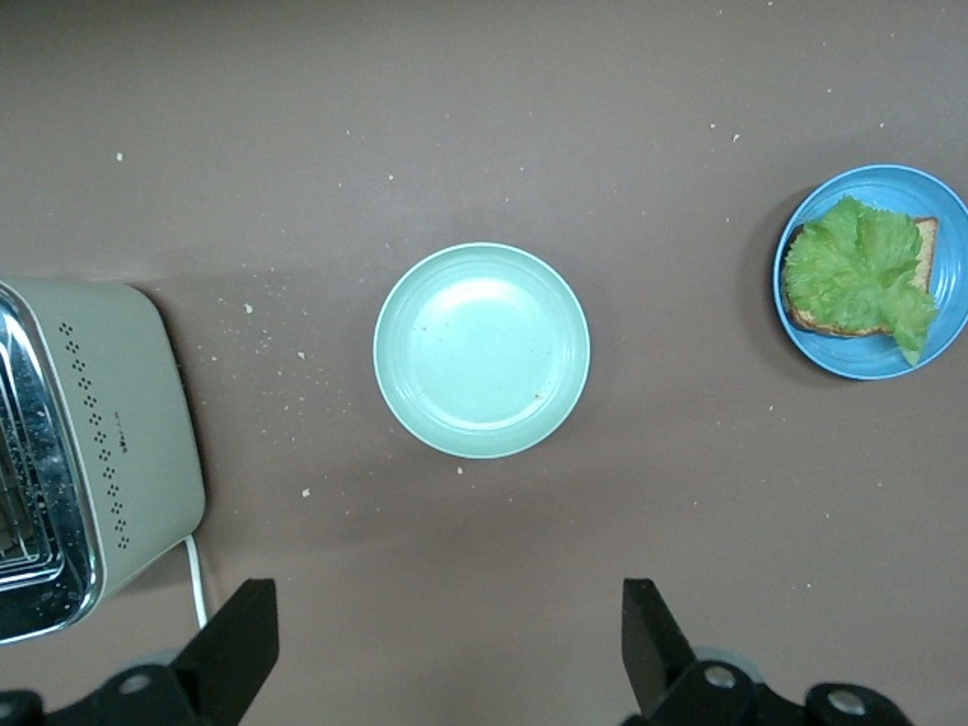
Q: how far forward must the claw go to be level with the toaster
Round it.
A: Roughly 24 cm.
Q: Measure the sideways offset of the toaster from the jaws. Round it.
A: 26 cm left.
